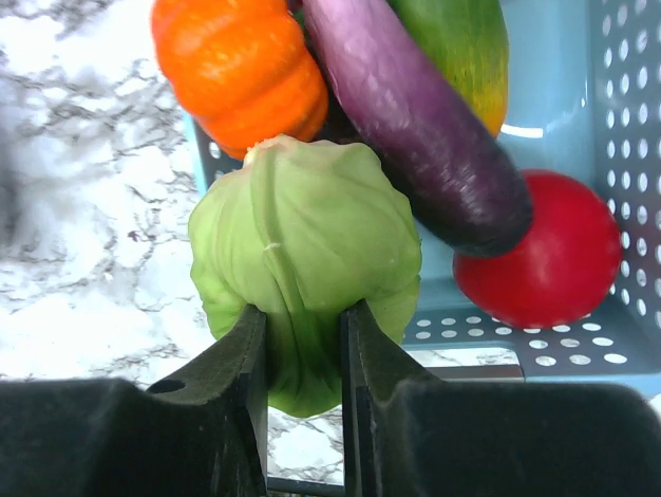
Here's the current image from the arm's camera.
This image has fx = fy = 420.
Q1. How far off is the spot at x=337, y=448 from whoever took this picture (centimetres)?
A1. 32.2 cm

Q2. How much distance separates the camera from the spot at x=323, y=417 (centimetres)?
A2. 31.9 cm

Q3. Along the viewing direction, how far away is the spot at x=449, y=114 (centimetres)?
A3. 13.7 cm

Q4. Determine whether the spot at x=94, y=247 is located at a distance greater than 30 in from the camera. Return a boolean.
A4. false

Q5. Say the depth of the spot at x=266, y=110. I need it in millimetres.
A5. 157 mm

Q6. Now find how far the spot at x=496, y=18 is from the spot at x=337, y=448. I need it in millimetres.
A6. 301 mm

